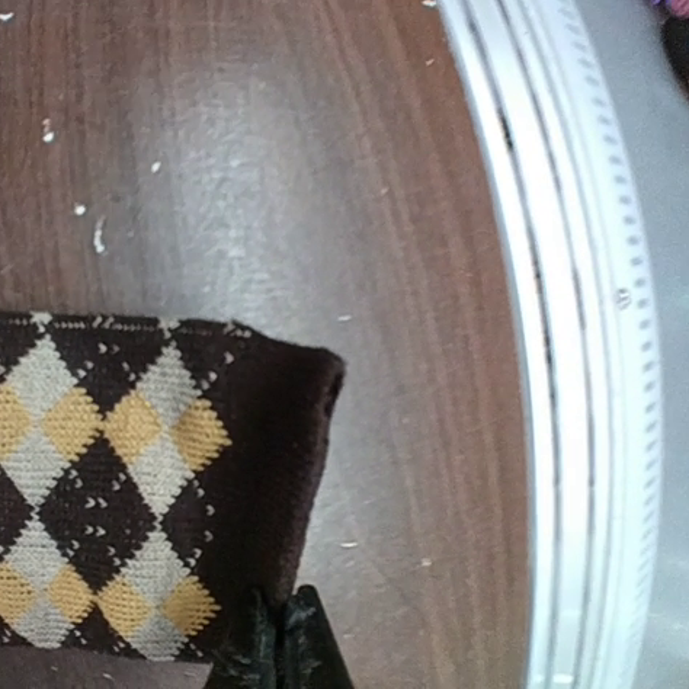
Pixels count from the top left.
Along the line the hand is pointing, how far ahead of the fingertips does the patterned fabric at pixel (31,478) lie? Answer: The patterned fabric at pixel (31,478) is 0.012 m ahead.
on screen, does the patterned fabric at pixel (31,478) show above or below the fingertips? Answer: The patterned fabric at pixel (31,478) appears above the fingertips in the 2D image.
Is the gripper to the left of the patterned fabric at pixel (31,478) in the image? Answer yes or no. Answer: no
